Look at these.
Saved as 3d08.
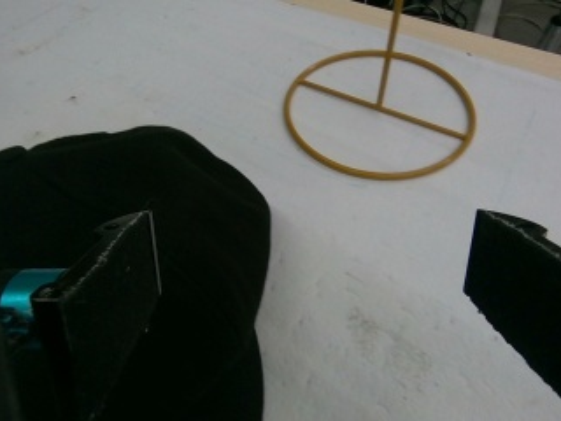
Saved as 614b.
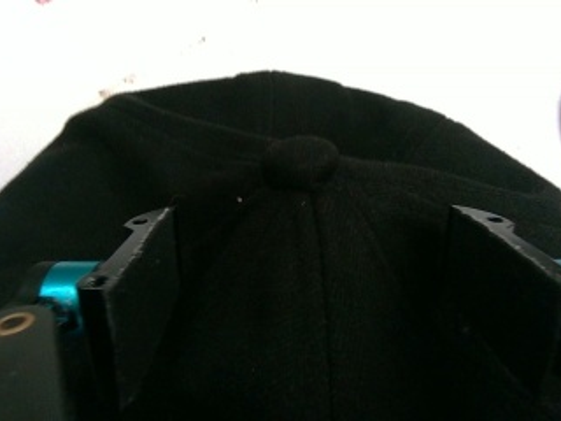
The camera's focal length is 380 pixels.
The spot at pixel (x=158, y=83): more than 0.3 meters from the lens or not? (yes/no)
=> no
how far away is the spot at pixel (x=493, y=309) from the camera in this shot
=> 0.085 meters
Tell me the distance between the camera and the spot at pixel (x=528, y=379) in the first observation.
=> 0.201 meters
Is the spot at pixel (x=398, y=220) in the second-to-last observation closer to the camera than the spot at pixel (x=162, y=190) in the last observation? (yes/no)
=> no
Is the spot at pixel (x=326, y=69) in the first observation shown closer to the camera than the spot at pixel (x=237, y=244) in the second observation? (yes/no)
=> no
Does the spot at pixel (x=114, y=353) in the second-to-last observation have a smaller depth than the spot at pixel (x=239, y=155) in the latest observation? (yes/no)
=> yes
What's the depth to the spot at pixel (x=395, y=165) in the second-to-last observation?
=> 0.290 meters
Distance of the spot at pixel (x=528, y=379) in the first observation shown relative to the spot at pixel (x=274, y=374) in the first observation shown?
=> 0.133 meters
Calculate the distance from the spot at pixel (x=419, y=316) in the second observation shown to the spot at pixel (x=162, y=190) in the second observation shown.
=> 0.105 meters
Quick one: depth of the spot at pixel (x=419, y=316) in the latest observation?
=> 0.106 meters
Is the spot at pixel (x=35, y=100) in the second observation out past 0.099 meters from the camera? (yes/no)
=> yes
